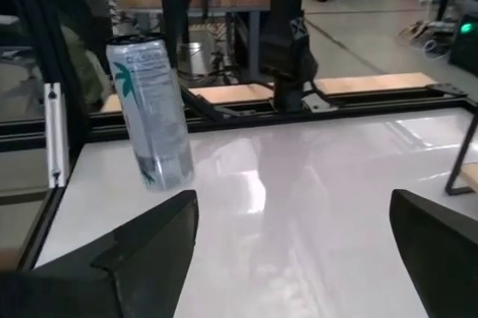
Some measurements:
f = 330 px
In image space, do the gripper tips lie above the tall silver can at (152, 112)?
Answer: no
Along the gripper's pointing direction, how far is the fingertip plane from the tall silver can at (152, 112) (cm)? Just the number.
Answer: 22.1
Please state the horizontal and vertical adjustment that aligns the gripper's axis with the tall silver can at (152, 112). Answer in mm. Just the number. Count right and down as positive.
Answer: (-123, 22)
